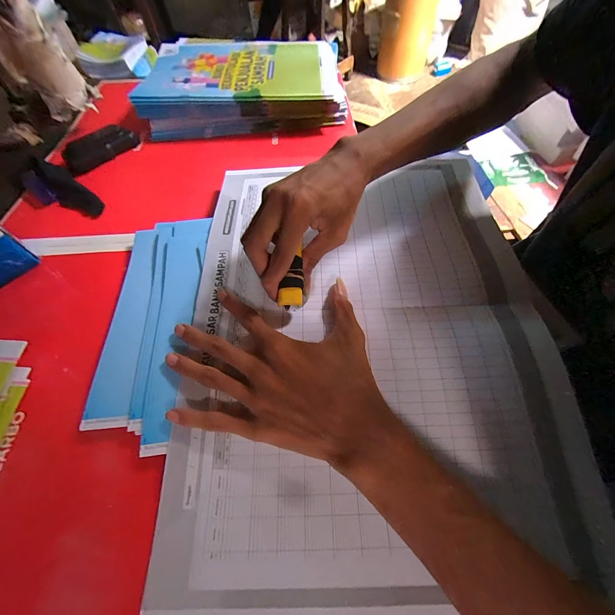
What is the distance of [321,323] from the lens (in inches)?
10.38

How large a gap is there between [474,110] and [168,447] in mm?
419

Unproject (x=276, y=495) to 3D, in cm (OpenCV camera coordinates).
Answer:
(-2.3, 14.0, 21.1)

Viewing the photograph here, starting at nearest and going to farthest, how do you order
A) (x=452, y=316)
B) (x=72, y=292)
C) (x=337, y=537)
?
(x=337, y=537), (x=452, y=316), (x=72, y=292)

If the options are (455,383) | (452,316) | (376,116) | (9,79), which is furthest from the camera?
(376,116)

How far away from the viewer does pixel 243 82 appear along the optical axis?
1.572 ft

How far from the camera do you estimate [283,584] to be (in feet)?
0.610

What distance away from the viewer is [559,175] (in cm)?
140.2

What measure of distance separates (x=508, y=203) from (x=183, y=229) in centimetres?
146.6

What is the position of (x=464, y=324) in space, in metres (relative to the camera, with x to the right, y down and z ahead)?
(0.145, 0.015, 0.262)

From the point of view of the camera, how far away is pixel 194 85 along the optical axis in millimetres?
477

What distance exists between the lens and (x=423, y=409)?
23.1cm

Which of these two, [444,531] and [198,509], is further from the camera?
[198,509]

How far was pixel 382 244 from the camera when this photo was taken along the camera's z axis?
0.316 metres

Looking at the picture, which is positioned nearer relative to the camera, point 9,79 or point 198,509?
point 198,509

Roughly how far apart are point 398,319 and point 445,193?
0.629 ft

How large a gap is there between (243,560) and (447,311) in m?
0.258

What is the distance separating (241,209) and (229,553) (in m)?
0.324

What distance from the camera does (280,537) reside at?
7.83 inches

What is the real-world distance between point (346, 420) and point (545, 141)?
6.151 ft

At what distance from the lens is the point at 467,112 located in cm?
28.5

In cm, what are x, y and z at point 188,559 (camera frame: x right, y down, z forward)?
(-8.1, 17.2, 19.4)

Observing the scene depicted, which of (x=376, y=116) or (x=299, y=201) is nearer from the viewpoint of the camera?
(x=299, y=201)
